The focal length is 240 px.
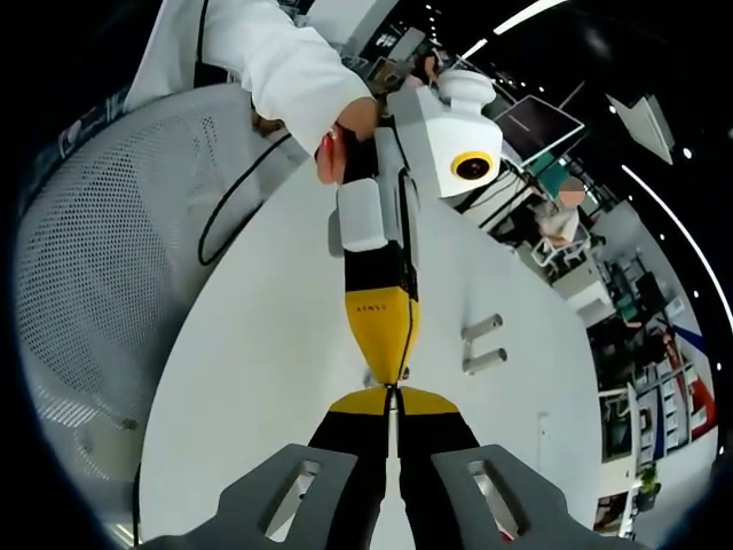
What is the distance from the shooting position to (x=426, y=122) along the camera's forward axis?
0.107 metres

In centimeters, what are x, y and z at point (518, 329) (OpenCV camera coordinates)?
(28.5, 10.0, 44.1)

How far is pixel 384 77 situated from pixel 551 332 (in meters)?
4.433

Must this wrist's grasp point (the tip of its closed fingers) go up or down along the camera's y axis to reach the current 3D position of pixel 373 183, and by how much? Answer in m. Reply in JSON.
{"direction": "up", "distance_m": 0.105}

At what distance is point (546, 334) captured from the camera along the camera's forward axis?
1.682 ft

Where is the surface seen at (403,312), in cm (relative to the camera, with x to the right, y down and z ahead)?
(1.0, 1.4, 10.7)

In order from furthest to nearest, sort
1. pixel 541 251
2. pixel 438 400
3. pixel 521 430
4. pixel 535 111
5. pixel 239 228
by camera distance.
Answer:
1. pixel 541 251
2. pixel 535 111
3. pixel 521 430
4. pixel 239 228
5. pixel 438 400

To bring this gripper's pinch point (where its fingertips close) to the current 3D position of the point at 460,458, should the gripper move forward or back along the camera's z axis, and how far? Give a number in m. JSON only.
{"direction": "back", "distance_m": 0.072}

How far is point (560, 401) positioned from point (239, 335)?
2.126 feet

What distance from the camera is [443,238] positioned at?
0.457 meters

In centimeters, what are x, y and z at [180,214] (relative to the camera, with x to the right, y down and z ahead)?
(-19.7, -6.5, 17.4)

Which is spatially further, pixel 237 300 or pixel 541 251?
pixel 541 251

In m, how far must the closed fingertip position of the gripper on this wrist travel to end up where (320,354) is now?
0.124

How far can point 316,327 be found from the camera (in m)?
0.244

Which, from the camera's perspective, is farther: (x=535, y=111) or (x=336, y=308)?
(x=535, y=111)

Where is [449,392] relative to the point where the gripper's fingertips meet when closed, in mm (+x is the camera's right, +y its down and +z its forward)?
(85, 82, 157)

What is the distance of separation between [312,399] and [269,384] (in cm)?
4.2

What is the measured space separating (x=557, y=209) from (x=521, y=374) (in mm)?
1652

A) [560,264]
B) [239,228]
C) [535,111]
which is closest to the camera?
[239,228]

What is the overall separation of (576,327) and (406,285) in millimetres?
963

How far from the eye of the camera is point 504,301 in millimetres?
462

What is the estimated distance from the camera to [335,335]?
25.0cm

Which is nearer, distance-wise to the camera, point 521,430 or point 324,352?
point 324,352

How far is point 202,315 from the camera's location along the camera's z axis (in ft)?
0.609

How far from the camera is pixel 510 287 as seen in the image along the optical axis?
510 millimetres

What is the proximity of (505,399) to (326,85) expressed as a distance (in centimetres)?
45.2

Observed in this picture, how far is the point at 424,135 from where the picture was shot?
11.3cm
